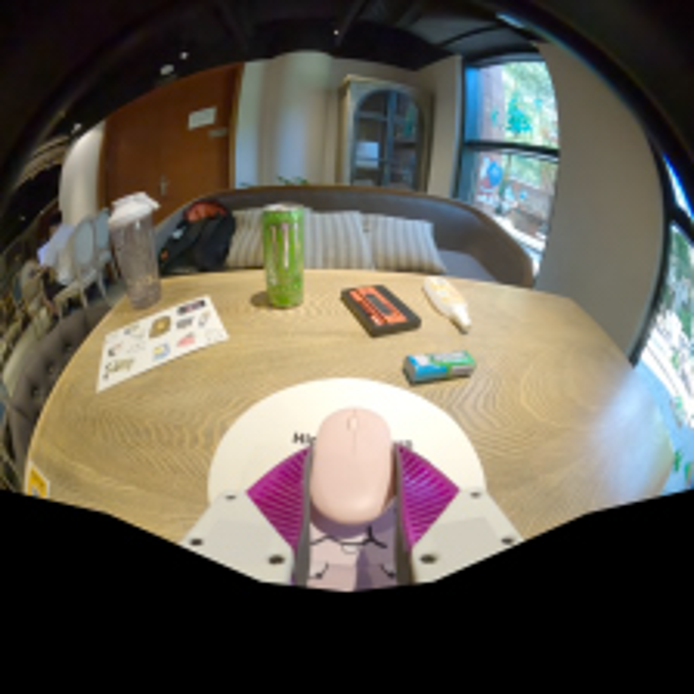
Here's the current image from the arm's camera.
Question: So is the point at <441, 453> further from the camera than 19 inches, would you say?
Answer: no

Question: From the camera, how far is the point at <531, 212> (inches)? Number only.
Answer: 51.5

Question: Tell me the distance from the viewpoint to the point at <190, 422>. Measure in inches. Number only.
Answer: 9.0

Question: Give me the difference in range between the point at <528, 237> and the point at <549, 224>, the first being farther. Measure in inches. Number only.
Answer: 17.0

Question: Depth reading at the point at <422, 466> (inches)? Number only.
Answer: 4.9

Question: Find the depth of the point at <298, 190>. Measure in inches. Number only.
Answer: 50.4

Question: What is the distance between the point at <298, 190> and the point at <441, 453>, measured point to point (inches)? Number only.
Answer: 57.5

